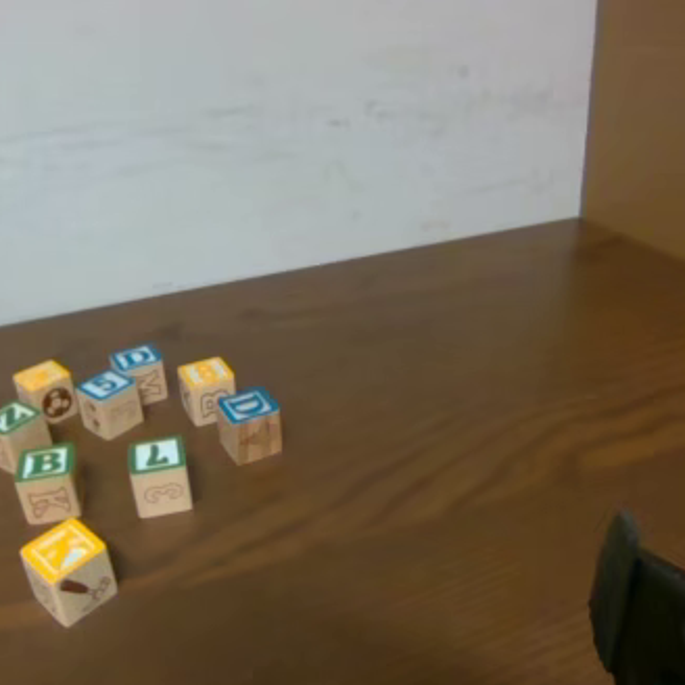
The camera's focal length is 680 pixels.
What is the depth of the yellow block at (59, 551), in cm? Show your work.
Real span ≈ 2.9 cm
Endpoints: (34, 567), (90, 532)
Span in pixels = √((90 − 34)² + (567 − 532)²) = 66 px
Depth = focal length × real span / span in pixels = 680 × 2.9 / 66 = 29.9 cm
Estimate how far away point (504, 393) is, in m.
0.445
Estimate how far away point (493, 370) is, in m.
0.472
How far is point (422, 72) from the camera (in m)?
0.616
